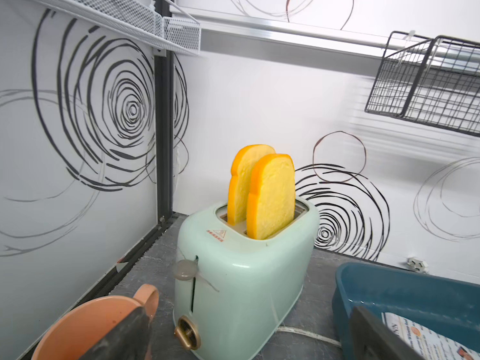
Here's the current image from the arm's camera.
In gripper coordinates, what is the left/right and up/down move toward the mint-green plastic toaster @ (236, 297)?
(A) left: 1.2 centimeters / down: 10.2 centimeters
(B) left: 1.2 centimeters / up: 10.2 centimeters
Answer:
A
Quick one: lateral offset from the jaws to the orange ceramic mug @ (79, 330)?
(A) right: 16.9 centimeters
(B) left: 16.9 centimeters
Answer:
B
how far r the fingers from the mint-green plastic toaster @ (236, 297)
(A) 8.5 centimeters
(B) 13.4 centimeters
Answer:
B
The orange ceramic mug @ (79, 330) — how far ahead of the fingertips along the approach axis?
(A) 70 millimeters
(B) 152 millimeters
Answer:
A
